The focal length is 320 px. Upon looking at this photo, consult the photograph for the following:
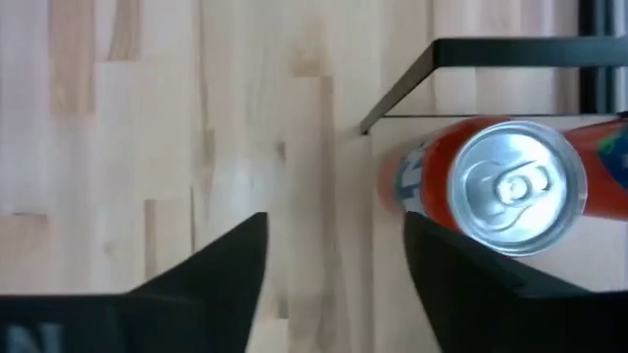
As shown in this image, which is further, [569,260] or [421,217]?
[569,260]

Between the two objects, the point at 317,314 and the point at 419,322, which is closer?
the point at 419,322

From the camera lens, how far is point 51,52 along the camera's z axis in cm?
29.3

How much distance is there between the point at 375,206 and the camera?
0.249 meters

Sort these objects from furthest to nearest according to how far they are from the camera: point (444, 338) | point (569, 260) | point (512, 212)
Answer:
1. point (569, 260)
2. point (512, 212)
3. point (444, 338)

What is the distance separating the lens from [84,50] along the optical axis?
0.963 feet

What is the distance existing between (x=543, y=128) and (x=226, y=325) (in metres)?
0.138

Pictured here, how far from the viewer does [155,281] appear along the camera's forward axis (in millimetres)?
62

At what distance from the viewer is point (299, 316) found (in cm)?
29.2

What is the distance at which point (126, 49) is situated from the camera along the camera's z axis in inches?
11.56

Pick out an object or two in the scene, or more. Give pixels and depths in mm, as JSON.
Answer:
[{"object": "orange Fanta can", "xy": [510, 186], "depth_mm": 126}]

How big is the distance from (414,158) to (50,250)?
0.331 metres

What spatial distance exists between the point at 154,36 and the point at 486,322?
0.332 m

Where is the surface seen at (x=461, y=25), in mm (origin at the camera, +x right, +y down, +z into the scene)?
(139, -139, 294)

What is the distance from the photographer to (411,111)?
0.293m

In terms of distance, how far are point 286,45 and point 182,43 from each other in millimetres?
96

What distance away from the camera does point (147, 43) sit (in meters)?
0.294

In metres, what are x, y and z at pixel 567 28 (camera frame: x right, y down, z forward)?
(0.238, -0.135, 0.293)
